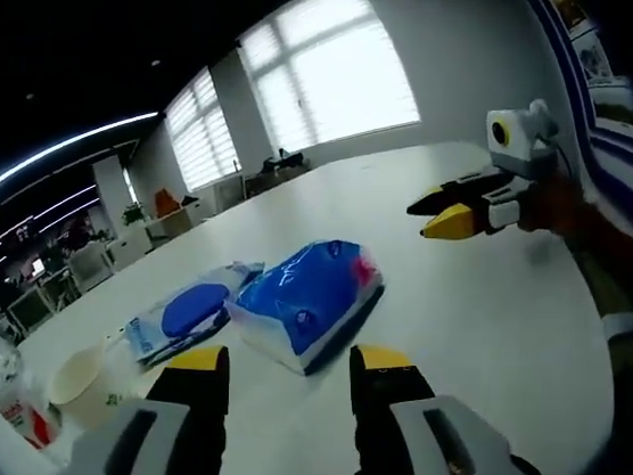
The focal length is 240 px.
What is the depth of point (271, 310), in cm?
17.9
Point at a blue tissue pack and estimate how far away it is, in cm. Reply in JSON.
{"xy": [290, 313], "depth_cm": 17.3}
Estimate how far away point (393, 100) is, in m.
2.087
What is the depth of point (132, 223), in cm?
380.4
